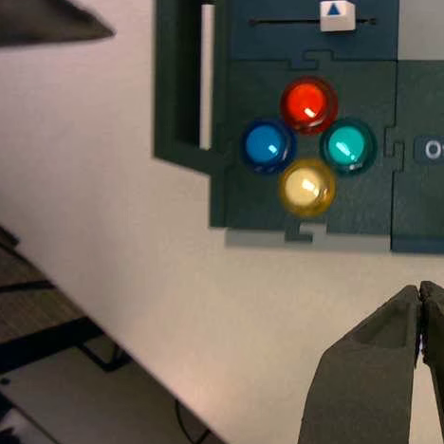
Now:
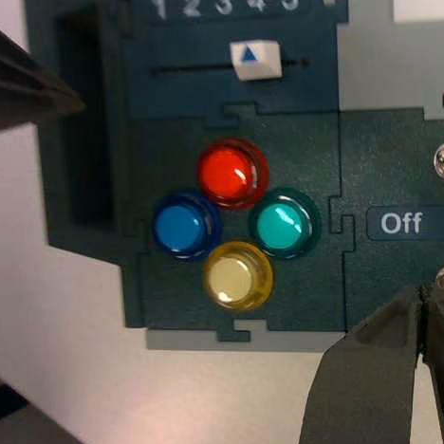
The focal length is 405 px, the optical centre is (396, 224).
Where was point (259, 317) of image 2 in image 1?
[321, 222]
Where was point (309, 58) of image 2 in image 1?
[377, 18]
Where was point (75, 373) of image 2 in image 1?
[136, 294]
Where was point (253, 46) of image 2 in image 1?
[338, 4]
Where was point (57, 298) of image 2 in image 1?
[127, 227]
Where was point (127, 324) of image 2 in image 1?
[211, 225]
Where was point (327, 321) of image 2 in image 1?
[377, 226]
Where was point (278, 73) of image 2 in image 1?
[353, 27]
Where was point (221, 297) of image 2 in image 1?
[291, 204]
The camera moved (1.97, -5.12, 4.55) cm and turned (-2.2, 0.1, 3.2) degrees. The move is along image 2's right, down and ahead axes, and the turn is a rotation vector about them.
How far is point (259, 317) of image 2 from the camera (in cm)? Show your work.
Match in image 1: (321, 222)
Lens distortion: small
Corrected for the turn = (321, 222) rotated by (2.2, -0.1, -3.2) degrees = (320, 211)
Shift in y = 211 − 317 = -106 px
Pixels from centre = 211 − 224 = -13 px
Depth = (focal length × move down − pixels from centre × move ahead) ÷ shift = (405 × (-5.12) − (-13) × 4.55) ÷ (-106) = (-2073.6 − (-59.15)) ÷ (-106) = -2014.45 ÷ (-106) = 19.0 cm
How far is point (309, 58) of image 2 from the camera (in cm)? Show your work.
Match in image 1: (377, 18)
Lens distortion: small
Corrected for the turn = (377, 18) rotated by (2.2, -0.1, -3.2) degrees = (364, -1)
Shift in y = -1 − 58 = -59 px
Pixels from centre = -1 − 224 = -225 px
Depth = (focal length × move down − pixels from centre × move ahead) ÷ shift = (405 × (-5.12) − (-225) × 4.55) ÷ (-59) = (-2073.6 − (-1023.75)) ÷ (-59) = -1049.85 ÷ (-59) = 17.8 cm
